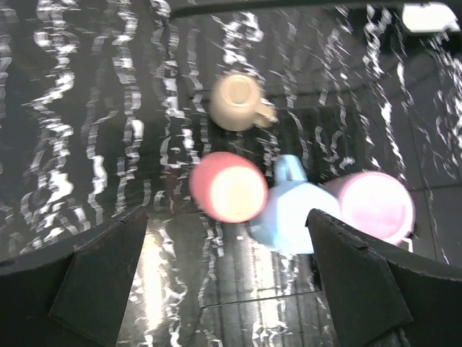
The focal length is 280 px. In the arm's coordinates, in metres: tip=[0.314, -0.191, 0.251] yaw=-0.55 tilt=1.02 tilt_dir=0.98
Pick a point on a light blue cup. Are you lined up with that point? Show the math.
Light blue cup: at (278, 228)
Where the gripper would land, going straight down: (221, 215)
Offset right in the image ≈ 0.053 m
Offset up in the image ≈ -0.011 m
Image right, in the arm's axes = (cos(yaw), sin(yaw)) = (cos(-0.55), sin(-0.55)) = (0.853, -0.523)
Image up, in the arm's axes = (-sin(yaw), cos(yaw)) = (0.523, 0.853)
Move = offset right * image right + offset up * image up = 0.053 * (0.853, -0.523) + (-0.011) * (0.523, 0.853) = (0.039, -0.037) m
Goal = tip + move = (0.314, -0.191) + (0.039, -0.037) = (0.353, -0.228) m
Distance to move = sqrt(0.039^2 + (-0.037)^2) = 0.054 m
Lined up (within 0.02 m)? 0.054 >= 0.02, so no
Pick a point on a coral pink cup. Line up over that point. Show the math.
Coral pink cup: at (228, 187)
Where the gripper would land, going straight down: (221, 215)
Offset right in the image ≈ 0.006 m
Offset up in the image ≈ 0.025 m
Image right, in the arm's axes = (cos(yaw), sin(yaw)) = (cos(-0.55), sin(-0.55)) = (0.853, -0.523)
Image up, in the arm's axes = (-sin(yaw), cos(yaw)) = (0.523, 0.853)
Move = offset right * image right + offset up * image up = 0.006 * (0.853, -0.523) + 0.025 * (0.523, 0.853) = (0.018, 0.018) m
Goal = tip + move = (0.314, -0.191) + (0.018, 0.018) = (0.332, -0.173) m
Distance to move = sqrt(0.018^2 + 0.018^2) = 0.025 m
Already lined up (within 0.02 m)? 0.025 >= 0.02, so no
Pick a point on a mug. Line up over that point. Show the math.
Mug: at (238, 108)
Where the gripper would land, going straight down: (221, 215)
Offset right in the image ≈ 0.019 m
Offset up in the image ≈ 0.124 m
Image right, in the arm's axes = (cos(yaw), sin(yaw)) = (cos(-0.55), sin(-0.55)) = (0.853, -0.523)
Image up, in the arm's axes = (-sin(yaw), cos(yaw)) = (0.523, 0.853)
Move = offset right * image right + offset up * image up = 0.019 * (0.853, -0.523) + 0.124 * (0.523, 0.853) = (0.081, 0.096) m
Goal = tip + move = (0.314, -0.191) + (0.081, 0.096) = (0.395, -0.095) m
Distance to move = sqrt(0.081^2 + 0.096^2) = 0.126 m
Already lined up (within 0.02 m)? 0.126 >= 0.02, so no
